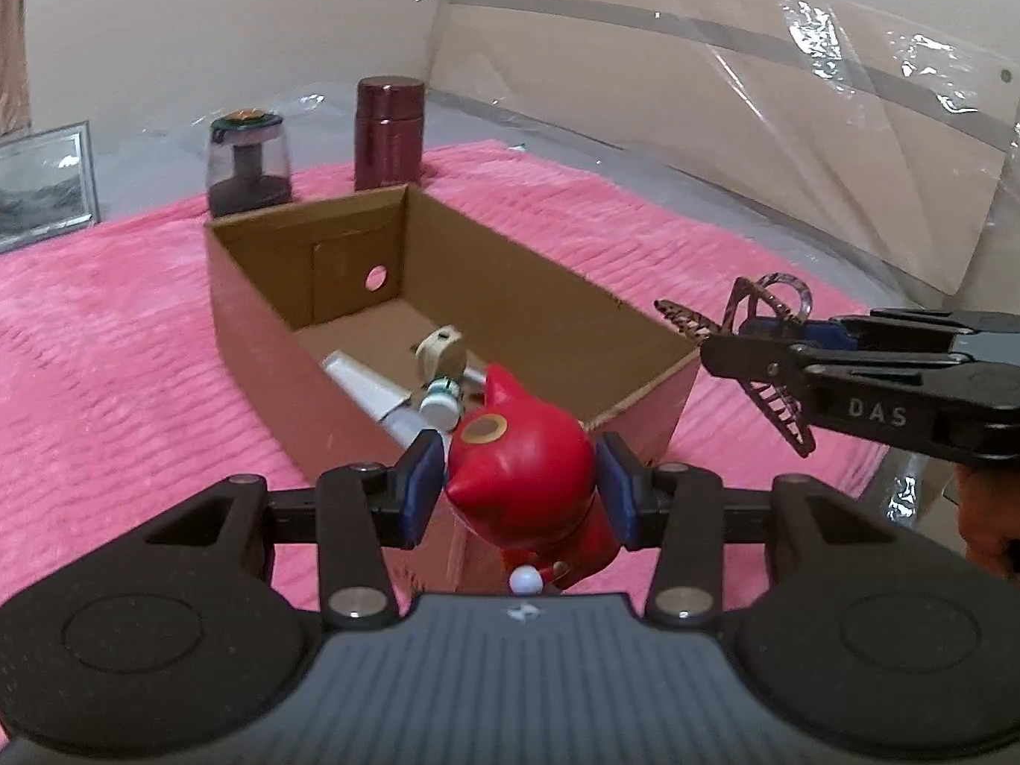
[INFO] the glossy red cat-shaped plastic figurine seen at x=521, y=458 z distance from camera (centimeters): 13
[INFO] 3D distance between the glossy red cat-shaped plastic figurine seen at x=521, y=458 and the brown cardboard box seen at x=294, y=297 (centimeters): 42
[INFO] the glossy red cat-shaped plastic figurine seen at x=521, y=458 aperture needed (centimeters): 4
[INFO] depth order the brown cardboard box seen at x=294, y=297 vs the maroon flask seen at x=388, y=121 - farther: maroon flask
